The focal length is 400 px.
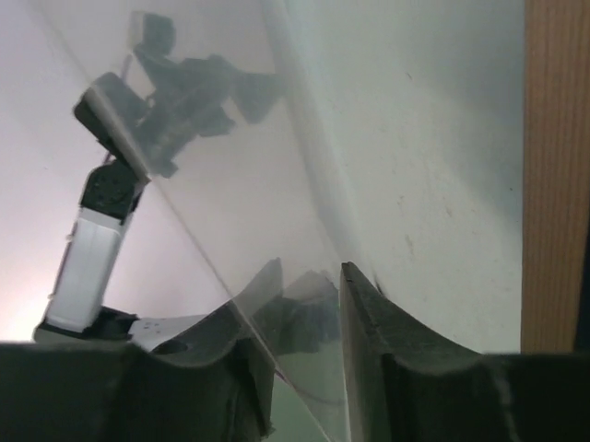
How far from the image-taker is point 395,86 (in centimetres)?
15.9

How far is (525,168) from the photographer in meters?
0.087

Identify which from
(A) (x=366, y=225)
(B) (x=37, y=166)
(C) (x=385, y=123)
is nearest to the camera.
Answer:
(C) (x=385, y=123)

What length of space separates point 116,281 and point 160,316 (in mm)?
139

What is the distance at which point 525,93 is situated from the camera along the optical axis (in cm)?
8.0

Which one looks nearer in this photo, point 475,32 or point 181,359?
point 181,359

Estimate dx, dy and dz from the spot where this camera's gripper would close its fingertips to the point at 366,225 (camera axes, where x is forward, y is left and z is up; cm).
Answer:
(17.3, -5.3, 1.4)

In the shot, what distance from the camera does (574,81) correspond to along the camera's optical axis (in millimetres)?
67

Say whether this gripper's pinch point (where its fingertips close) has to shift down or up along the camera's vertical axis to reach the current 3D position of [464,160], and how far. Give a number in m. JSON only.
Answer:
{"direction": "up", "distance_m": 0.036}

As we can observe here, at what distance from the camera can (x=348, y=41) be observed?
0.679 feet

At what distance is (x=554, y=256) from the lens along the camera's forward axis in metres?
0.089

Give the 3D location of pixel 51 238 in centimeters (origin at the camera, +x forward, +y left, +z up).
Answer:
(80.3, 48.1, -3.4)

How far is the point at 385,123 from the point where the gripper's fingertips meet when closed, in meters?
0.083

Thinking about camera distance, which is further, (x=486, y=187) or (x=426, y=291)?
(x=426, y=291)

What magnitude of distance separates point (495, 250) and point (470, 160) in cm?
2.9

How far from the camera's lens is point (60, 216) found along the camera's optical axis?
0.783 metres

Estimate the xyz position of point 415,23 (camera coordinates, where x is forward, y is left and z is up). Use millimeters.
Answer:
(124, -38, 63)

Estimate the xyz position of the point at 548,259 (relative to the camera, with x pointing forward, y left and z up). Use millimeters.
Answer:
(91, -61, -9)

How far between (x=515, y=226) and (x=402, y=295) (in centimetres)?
17.6

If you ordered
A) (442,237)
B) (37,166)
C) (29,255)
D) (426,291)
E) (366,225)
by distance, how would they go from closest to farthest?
(442,237), (426,291), (366,225), (37,166), (29,255)

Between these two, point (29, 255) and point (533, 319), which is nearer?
point (533, 319)

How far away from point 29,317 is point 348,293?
39.59 inches

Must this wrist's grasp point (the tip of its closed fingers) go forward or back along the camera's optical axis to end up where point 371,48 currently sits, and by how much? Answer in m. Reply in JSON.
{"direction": "forward", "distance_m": 0.023}

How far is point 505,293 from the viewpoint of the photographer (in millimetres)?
123

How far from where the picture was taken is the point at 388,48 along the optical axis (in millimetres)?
153

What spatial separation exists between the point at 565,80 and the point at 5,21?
76.4 cm

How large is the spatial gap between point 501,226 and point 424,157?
51 mm
